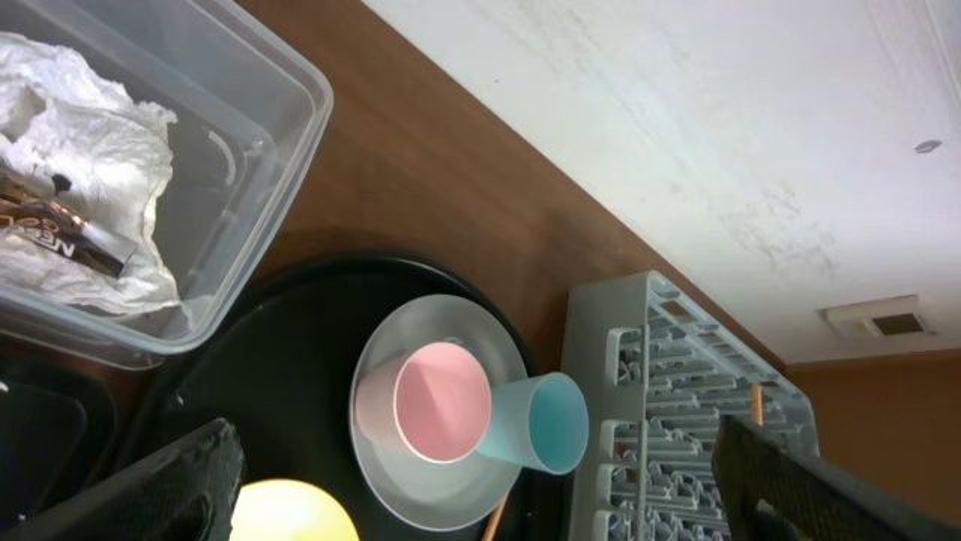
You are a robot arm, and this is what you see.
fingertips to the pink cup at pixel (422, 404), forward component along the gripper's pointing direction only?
Along where the gripper points, the separation between its tips and the pink cup at pixel (422, 404) is 188 mm.
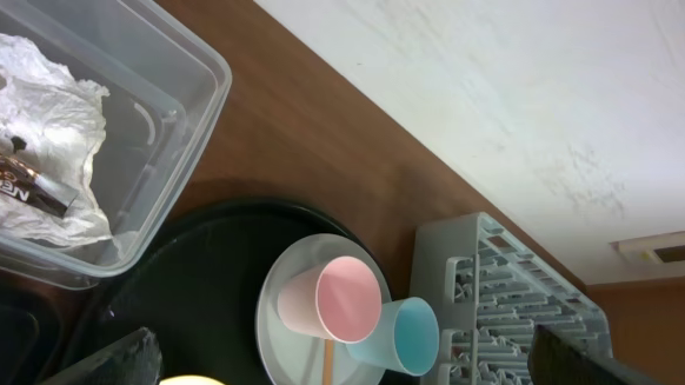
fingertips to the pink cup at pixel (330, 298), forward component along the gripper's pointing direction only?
Along where the gripper points, the separation between its tips and the pink cup at pixel (330, 298) is 203 mm.
